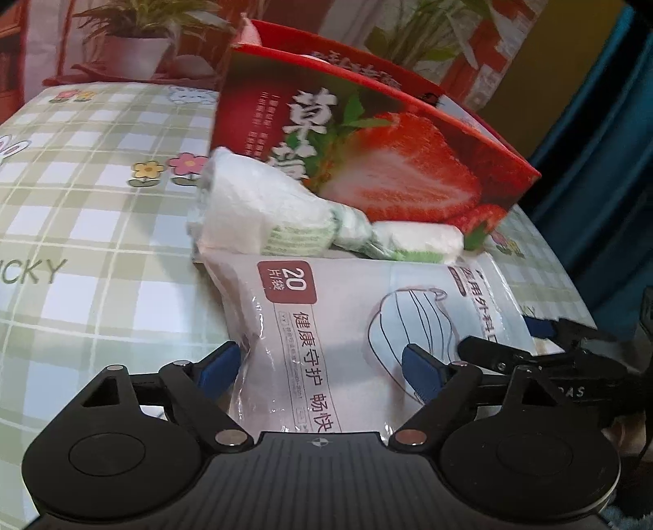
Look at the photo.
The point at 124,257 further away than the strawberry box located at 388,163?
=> no
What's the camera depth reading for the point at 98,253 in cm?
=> 15.9 cm
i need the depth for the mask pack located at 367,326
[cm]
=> 16.7 cm
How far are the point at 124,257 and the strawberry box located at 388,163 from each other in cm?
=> 19.5 cm
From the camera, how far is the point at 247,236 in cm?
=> 17.5 cm
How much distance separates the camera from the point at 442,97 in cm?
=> 36.8 cm
